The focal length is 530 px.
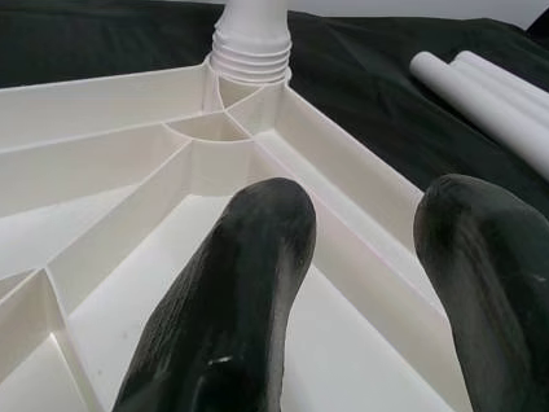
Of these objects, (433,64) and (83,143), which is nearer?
(83,143)

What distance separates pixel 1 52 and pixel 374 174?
0.872 feet

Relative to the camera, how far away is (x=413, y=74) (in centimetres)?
46.0

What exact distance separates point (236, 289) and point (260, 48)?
0.271 m

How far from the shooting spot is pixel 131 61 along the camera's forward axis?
0.385 metres

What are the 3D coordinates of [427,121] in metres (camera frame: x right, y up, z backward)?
(0.122, 0.068, -0.407)

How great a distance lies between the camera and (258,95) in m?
0.320

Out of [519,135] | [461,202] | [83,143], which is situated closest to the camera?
[461,202]

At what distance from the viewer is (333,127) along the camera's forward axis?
299 mm

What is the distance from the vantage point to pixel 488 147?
385 mm

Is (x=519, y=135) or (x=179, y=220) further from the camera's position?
(x=519, y=135)

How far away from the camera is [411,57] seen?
499 mm

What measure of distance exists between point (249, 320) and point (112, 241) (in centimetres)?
16.4

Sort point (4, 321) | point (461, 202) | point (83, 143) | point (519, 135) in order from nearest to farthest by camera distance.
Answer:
1. point (461, 202)
2. point (4, 321)
3. point (83, 143)
4. point (519, 135)

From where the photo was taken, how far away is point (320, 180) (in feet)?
0.996

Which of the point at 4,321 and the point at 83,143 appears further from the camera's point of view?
the point at 83,143

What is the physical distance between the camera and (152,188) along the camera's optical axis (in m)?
0.236

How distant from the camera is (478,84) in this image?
418 millimetres

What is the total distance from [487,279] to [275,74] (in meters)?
0.273

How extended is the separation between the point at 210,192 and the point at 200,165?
0.62 inches

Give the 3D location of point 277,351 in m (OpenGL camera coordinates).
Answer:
(0.001, -0.018, -0.067)

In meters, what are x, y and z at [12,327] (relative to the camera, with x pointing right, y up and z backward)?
(-0.082, -0.038, -0.176)
